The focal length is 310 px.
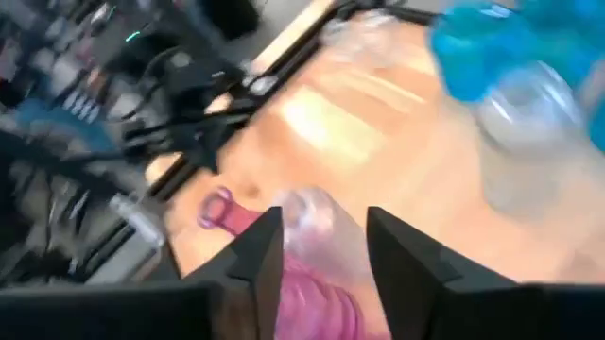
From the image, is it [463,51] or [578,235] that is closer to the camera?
[463,51]

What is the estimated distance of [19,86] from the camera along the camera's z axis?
5.381 ft

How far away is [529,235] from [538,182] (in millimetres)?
71

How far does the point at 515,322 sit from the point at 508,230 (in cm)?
41.3

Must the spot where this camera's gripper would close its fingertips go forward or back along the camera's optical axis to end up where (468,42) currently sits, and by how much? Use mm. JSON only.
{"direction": "forward", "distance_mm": 172}

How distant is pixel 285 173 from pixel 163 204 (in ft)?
1.017

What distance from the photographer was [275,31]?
2557 millimetres

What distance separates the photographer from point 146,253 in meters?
0.702

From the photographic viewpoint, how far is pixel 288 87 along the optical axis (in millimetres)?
745

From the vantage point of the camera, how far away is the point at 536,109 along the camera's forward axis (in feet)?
0.939

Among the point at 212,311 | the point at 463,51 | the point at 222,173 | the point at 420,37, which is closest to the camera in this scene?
the point at 212,311

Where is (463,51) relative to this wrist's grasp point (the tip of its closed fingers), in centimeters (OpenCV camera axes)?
(14.1, -12.8, 17.7)

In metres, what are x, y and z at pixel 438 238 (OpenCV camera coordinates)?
(0.184, 0.095, 0.412)

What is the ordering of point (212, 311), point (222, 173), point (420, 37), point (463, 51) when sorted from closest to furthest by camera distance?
point (212, 311) → point (463, 51) → point (420, 37) → point (222, 173)

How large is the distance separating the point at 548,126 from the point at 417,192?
201mm

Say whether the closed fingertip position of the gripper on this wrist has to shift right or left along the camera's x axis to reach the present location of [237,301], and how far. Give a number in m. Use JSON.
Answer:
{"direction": "left", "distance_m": 0.021}

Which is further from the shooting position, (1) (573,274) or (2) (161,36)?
(2) (161,36)

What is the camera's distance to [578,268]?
328 mm

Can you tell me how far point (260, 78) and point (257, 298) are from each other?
0.776 metres

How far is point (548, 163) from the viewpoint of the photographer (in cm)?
38.9

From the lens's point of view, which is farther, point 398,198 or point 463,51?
point 398,198

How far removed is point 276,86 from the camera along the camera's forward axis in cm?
76.6

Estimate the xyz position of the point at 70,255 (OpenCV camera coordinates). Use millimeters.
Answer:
(-574, 218, 760)

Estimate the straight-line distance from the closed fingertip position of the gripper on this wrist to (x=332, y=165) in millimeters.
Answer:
457

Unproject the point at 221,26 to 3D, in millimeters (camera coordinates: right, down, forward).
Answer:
(-699, -1244, 2699)

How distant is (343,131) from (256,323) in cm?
54.7

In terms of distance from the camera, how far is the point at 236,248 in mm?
75
